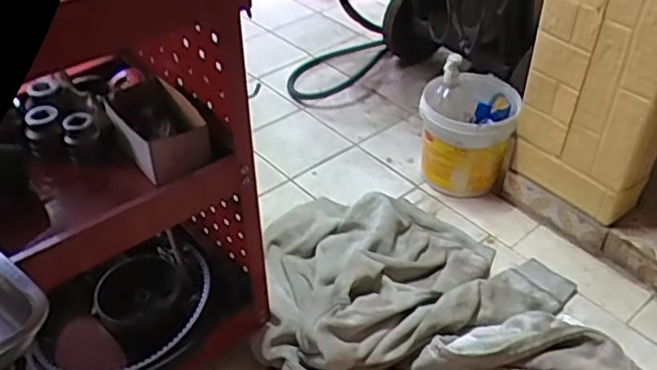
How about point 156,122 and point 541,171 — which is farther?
point 541,171

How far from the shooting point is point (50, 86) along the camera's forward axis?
33.59 inches

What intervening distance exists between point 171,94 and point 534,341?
63.0 cm

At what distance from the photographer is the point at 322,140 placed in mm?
1406

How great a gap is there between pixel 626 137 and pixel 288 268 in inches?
23.70

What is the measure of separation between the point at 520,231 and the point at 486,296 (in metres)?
0.24

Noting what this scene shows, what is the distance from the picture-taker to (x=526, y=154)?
1.20 meters

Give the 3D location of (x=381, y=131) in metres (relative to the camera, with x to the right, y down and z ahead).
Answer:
(0.115, -0.117, 1.402)

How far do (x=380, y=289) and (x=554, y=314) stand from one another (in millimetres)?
295

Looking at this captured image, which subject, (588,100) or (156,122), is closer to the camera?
(156,122)

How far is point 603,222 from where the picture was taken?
1.15m

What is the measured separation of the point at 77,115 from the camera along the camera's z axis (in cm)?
81.2

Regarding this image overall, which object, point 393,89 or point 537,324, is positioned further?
point 393,89

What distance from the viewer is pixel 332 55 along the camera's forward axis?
157.7 cm

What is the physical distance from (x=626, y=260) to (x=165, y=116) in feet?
2.73

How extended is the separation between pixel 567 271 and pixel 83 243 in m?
0.83

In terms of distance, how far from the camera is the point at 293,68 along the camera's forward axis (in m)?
1.51

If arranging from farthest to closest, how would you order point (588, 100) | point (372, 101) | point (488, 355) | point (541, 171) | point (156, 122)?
point (372, 101), point (541, 171), point (588, 100), point (488, 355), point (156, 122)

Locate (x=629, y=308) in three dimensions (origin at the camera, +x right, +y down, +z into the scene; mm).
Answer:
(517, 212, 1101)

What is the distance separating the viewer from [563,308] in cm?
108.2

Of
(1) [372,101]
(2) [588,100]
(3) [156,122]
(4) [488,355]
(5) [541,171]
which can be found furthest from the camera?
(1) [372,101]

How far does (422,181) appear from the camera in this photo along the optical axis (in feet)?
4.30

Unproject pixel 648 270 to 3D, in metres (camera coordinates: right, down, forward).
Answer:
(0.555, 0.148, 1.114)
